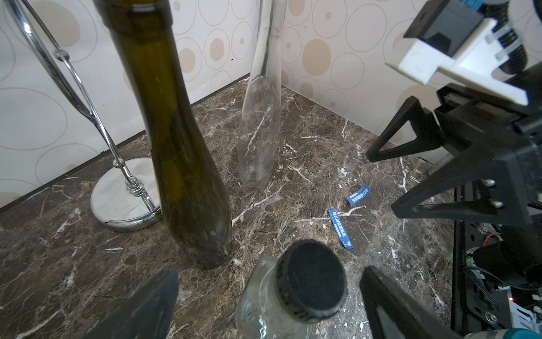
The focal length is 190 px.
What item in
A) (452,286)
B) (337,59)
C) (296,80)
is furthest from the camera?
(296,80)

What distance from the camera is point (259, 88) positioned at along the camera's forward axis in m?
0.27

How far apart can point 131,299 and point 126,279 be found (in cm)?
29.8

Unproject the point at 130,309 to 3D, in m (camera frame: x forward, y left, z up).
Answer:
(0.066, 0.048, -0.046)

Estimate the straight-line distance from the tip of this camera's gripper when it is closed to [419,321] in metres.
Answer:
0.06

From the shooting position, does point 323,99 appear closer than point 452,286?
No

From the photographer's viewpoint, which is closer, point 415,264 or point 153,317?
point 153,317

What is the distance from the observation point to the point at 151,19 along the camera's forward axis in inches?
3.22

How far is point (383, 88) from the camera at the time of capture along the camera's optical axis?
0.58 meters

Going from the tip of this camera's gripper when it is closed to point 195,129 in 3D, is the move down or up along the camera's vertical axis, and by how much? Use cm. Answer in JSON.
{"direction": "up", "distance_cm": 7.7}

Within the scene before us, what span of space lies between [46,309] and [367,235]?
1.712 ft

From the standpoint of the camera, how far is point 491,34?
0.13 m

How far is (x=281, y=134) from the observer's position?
0.53 meters

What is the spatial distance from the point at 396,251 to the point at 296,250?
0.40m

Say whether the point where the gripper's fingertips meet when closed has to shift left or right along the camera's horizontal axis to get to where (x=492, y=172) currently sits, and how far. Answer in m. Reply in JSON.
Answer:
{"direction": "right", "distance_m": 0.146}

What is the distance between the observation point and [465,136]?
15.6cm

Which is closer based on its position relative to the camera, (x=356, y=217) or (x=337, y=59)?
(x=356, y=217)

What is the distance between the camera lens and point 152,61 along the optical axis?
93mm

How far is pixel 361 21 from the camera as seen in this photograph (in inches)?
20.37

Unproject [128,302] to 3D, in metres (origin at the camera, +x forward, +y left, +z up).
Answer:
(0.069, 0.051, -0.046)

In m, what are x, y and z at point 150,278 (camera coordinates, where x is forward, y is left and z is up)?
(0.295, 0.184, -0.160)

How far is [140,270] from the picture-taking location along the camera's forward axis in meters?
0.30

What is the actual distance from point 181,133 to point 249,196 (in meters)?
0.29

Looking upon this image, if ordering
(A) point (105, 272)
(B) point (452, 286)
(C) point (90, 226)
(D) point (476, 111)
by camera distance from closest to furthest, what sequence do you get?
(D) point (476, 111) < (A) point (105, 272) < (C) point (90, 226) < (B) point (452, 286)

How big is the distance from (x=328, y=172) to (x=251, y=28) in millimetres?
524

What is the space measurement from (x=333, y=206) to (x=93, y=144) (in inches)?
21.55

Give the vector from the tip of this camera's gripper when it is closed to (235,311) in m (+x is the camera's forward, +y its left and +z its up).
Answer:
(0.190, 0.051, -0.150)
